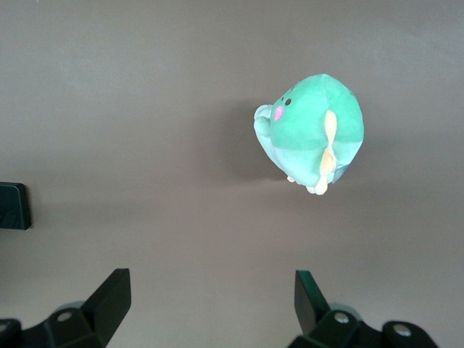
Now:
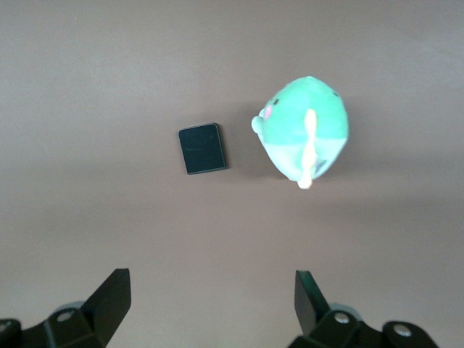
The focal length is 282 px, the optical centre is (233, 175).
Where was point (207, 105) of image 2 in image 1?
[198, 103]
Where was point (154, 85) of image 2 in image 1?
[136, 81]
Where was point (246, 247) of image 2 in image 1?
[242, 252]
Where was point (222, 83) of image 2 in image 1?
[215, 79]
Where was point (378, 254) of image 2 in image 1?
[373, 250]
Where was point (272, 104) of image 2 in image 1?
[284, 104]
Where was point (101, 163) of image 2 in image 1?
[76, 169]
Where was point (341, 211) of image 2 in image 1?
[339, 210]
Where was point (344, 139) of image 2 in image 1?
[361, 142]
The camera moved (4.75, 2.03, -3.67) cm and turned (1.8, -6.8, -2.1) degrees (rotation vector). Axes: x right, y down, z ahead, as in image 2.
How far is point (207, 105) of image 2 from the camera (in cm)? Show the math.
Match in image 1: (198, 103)
Lens distortion: small
Corrected for the turn = (198, 103) rotated by (-1.8, 6.8, 2.1) degrees = (234, 112)
Shift in x = 234 - 207 = 27 px
Pixels from centre = 234 - 233 = 1 px
Depth = (focal length * move right - pixels from centre * move ahead) / shift = (282 * 4.75 - 1 * (-3.67)) / 27 = (1339.5 - (-3.67)) / 27 = 1343.17 / 27 = 49.7 cm
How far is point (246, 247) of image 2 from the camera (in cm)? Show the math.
Match in image 1: (242, 252)
Lens distortion: small
Corrected for the turn = (242, 252) rotated by (-1.8, 6.8, 2.1) degrees = (273, 263)
Shift in x = 273 - 246 = 27 px
Pixels from centre = 273 - 233 = 40 px
Depth = (focal length * move right - pixels from centre * move ahead) / shift = (282 * 4.75 - 40 * (-3.67)) / 27 = (1339.5 - (-146.8)) / 27 = 1486.3 / 27 = 55.0 cm
